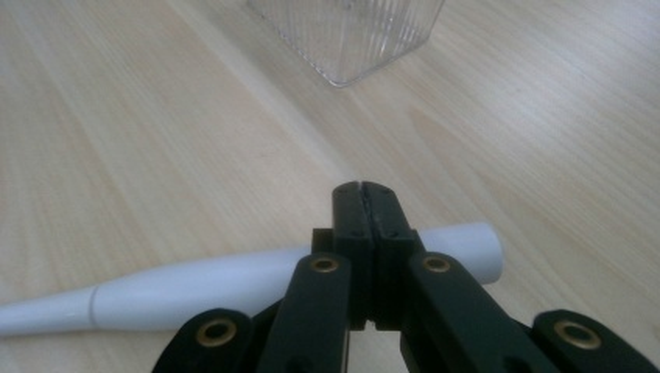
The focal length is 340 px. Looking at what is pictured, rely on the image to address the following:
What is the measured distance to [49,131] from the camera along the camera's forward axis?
0.169m

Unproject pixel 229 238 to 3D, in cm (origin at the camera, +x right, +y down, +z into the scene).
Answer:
(-4.4, 2.3, 15.0)

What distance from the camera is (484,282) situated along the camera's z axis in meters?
0.136

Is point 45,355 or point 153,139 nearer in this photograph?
point 45,355

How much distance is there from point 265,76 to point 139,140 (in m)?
0.076

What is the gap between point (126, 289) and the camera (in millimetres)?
121

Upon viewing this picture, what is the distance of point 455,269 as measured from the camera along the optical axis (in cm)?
7.0

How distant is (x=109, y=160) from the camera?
0.163 metres

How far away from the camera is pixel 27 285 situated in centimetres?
13.6

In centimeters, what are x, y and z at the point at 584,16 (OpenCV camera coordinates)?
(18.6, -12.5, 24.4)

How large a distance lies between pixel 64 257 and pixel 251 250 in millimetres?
78

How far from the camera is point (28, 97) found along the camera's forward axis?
0.583 feet

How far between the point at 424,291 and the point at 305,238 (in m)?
0.093

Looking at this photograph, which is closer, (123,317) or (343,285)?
(343,285)

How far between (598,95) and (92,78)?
0.981ft

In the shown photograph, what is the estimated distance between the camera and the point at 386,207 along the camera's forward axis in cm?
9.2
